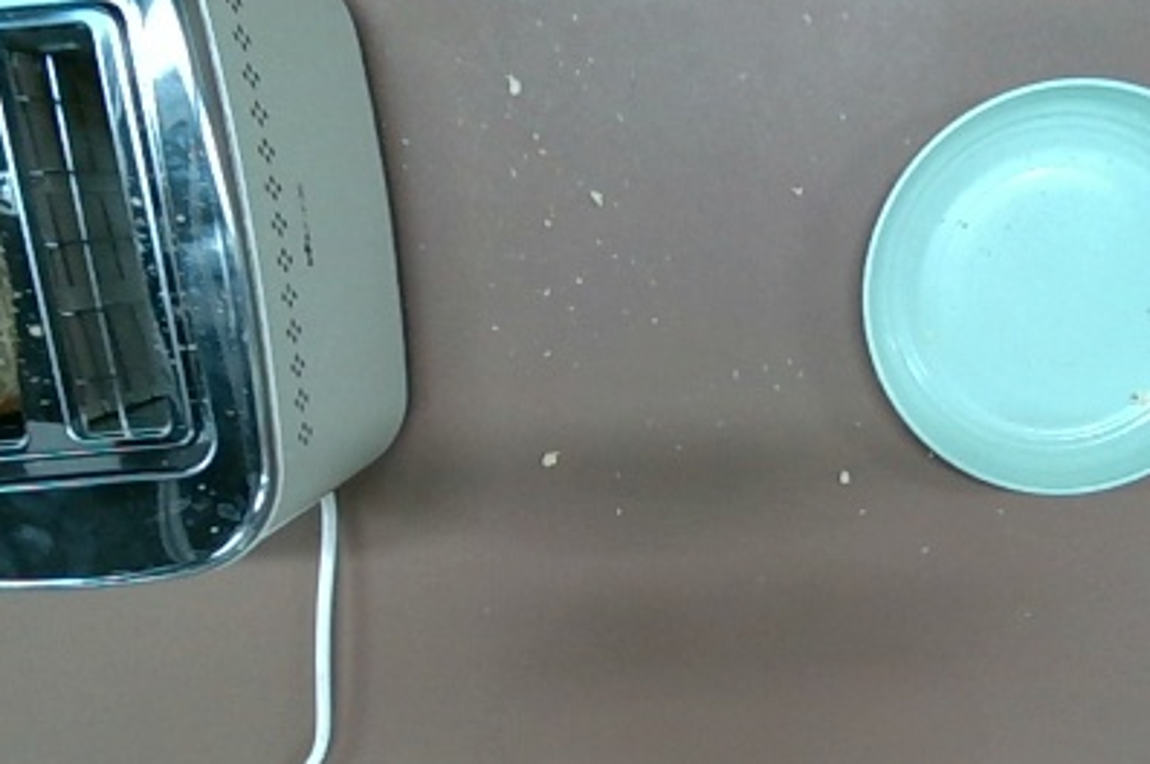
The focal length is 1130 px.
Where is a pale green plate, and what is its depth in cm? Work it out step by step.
Position in the image: (1070, 285)
Edges: (1070, 82), (1070, 493)
Size in the image = 493 - 82 = 411 px
Actual size ~ 19.9 cm
Depth = focal length * actual size / size in the image = 1130 * 19.9 / 411 = 54.7 cm
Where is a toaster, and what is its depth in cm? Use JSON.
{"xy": [149, 76], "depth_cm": 36.5}
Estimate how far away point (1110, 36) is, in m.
0.532
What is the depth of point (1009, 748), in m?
0.613
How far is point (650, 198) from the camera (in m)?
0.550
